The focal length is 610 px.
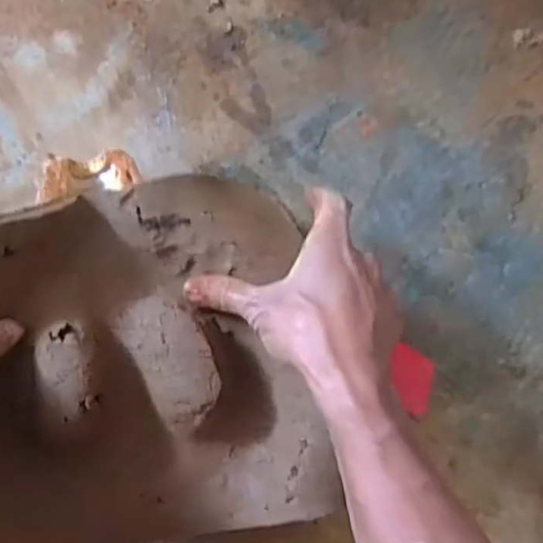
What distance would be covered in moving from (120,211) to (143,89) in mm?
123

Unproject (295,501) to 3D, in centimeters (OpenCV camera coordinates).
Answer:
(1.5, 16.1, 42.2)

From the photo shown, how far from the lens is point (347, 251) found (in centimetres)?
42.1

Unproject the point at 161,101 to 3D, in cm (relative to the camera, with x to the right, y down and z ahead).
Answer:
(-9.1, -12.9, 50.3)

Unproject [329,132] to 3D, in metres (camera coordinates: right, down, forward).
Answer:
(0.038, -0.106, 0.551)

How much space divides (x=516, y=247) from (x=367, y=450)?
11.87 inches

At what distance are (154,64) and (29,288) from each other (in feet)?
0.692

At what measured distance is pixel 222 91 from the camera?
1.710 ft

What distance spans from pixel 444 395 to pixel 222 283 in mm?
231

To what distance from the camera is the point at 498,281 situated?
0.582m

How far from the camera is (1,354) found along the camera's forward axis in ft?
1.248

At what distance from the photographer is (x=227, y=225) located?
0.446m

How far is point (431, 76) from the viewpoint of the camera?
22.98 inches

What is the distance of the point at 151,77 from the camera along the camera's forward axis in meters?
0.504

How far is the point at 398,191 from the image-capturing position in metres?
0.565

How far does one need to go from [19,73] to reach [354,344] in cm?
31.9

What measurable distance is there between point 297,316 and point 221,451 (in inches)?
4.79

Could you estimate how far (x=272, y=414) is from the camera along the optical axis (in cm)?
45.6
